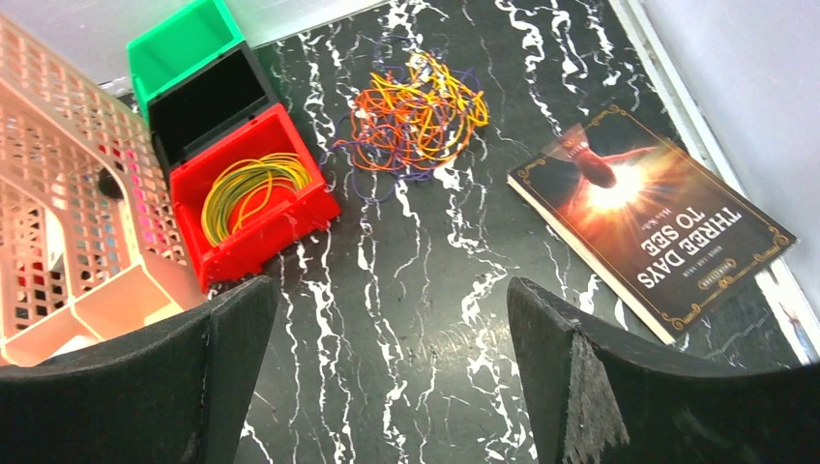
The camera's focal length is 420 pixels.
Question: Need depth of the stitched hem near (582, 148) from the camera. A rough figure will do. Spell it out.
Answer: Not in view

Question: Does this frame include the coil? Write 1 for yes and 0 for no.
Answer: 1

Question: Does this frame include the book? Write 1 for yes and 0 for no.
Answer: 1

